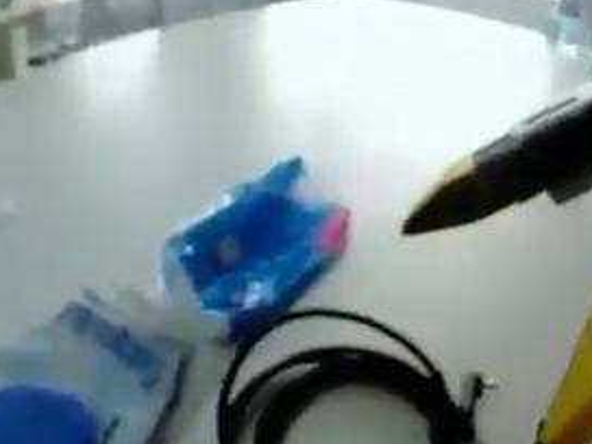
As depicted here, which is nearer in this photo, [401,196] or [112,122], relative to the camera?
[401,196]

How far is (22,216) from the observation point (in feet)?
1.187

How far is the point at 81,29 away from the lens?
211.9cm

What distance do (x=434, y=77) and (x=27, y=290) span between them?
0.638 metres

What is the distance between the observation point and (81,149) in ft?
1.542

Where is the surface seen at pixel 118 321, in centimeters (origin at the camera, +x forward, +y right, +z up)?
(23.0, -9.6, -4.9)

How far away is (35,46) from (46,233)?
2.761m

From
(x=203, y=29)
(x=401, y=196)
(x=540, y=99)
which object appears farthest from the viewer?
(x=203, y=29)

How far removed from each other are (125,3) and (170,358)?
260.6 cm

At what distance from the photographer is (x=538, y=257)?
30.4cm

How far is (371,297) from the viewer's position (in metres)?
0.274

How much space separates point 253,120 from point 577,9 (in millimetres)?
1301

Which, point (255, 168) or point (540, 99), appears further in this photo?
point (540, 99)

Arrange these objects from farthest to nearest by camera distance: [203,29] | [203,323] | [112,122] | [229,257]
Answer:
[203,29]
[112,122]
[229,257]
[203,323]

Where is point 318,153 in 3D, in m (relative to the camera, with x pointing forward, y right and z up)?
(0.441, 0.021, 0.066)

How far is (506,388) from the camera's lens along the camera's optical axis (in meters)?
0.211

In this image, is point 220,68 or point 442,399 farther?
point 220,68

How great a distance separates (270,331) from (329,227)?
0.306 ft

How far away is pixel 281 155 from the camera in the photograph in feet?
1.429

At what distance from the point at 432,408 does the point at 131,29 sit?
101.51 inches

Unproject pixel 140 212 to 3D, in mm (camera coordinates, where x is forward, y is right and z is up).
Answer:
(359, -126, 10)

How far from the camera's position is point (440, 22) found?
4.092 ft

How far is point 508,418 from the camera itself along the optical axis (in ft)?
0.639
